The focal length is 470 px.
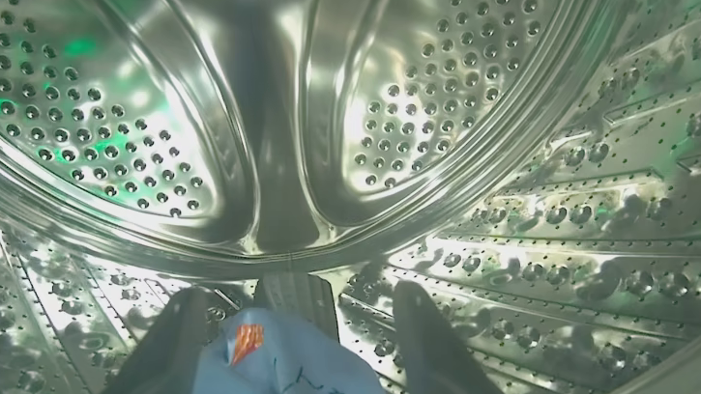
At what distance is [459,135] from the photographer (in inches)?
15.32

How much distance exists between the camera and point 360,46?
13.54 inches

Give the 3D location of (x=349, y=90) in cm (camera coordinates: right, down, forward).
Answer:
(-0.1, -7.7, 35.7)

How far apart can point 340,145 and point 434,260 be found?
0.115 meters

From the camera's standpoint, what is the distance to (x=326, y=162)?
0.377 m

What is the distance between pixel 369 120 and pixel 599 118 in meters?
0.157

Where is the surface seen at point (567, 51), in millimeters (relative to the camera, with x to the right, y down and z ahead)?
(148, -99, 348)

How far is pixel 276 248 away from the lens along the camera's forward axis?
15.92 inches

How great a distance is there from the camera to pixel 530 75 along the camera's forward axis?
0.363 m

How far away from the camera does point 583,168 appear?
1.077 feet

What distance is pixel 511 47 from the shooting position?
35.6 cm

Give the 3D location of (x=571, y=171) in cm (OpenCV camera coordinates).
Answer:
(14.9, -1.6, 33.4)

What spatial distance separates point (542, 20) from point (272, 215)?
0.793 ft

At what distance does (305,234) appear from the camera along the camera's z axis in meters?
0.404

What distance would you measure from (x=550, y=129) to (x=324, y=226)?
0.187 metres

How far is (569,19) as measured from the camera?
0.342 meters
